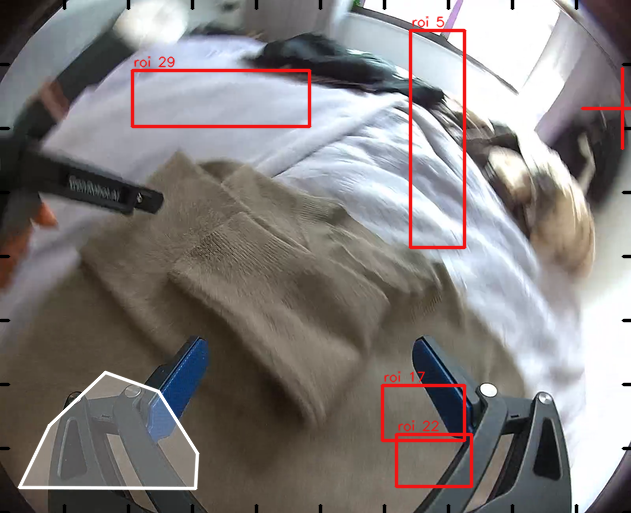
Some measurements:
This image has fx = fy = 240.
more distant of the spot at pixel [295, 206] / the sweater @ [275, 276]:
spot at pixel [295, 206]
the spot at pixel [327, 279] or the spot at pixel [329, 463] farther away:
spot at pixel [327, 279]
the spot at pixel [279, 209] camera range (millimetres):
215
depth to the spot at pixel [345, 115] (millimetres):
382
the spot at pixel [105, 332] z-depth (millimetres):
120
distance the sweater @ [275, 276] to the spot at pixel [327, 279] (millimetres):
40
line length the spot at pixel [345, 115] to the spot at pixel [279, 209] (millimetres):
298
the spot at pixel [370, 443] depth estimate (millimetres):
130
